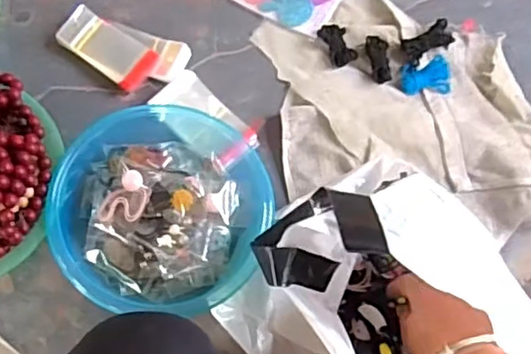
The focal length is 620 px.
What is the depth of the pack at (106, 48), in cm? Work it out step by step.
Edge pixels: (66, 18), (149, 76)
Physical span ≈ 12.0 cm
Span in pixels = √((149 − 66)² + (76 − 18)²) = 101 px
Depth = focal length × physical span ÷ span in pixels = 620 × 12.0 ÷ 101 = 73.7 cm
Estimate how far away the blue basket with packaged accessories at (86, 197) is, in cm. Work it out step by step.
Edge pixels: (44, 210), (276, 210)
Physical span ≈ 24.5 cm
Span in pixels = 276 − 44 = 232 px
Depth = focal length × physical span ÷ span in pixels = 620 × 24.5 ÷ 232 = 65.5 cm
